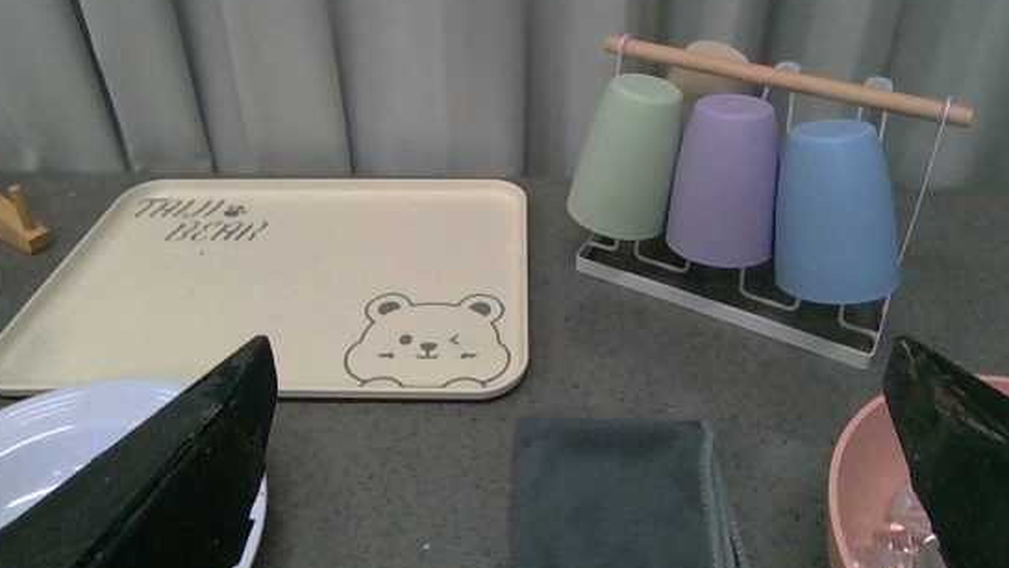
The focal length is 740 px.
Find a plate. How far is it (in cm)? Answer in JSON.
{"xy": [384, 284], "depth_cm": 59.7}
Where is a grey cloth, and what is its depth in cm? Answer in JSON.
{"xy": [622, 524], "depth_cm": 39.8}
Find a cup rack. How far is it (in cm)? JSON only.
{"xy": [741, 296], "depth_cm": 56.7}
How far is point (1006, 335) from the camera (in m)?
0.542
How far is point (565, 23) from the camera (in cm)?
68.7
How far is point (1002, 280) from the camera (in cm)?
59.9
